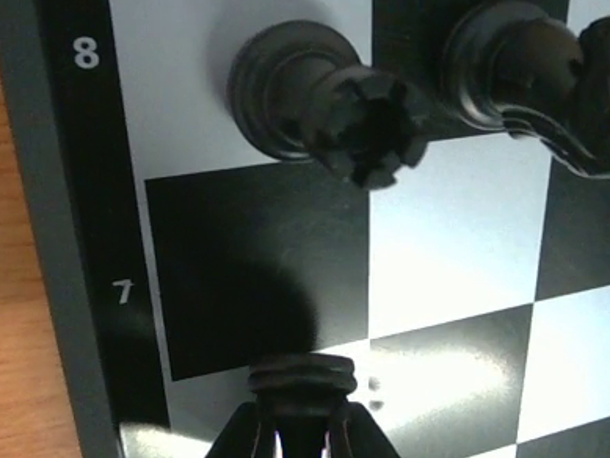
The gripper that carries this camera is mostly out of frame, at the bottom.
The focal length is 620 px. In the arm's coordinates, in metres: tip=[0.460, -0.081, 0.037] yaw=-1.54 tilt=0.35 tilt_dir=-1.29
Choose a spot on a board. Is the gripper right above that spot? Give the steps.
Board: at (573, 345)
Spot straight below the gripper: (303, 439)
Offset right in the picture ≈ 0.055 m
Offset up in the picture ≈ 0.002 m
Picture right, in the arm's axes = (cos(yaw), sin(yaw)) = (cos(-1.54), sin(-1.54)) = (0.031, -1.000)
Picture up, in the arm's axes = (-sin(yaw), cos(yaw)) = (1.000, 0.031)
Move = offset right × picture right + offset up × picture up = 0.055 × (0.031, -1.000) + 0.002 × (1.000, 0.031) = (0.004, -0.055) m
New position = tip + move = (0.460, -0.081) + (0.004, -0.055) = (0.464, -0.136) m
Distance to move = √(0.004² + (-0.055)²) = 0.055 m
Lined up (within 0.02 m)? 0.055 ≥ 0.02, so no
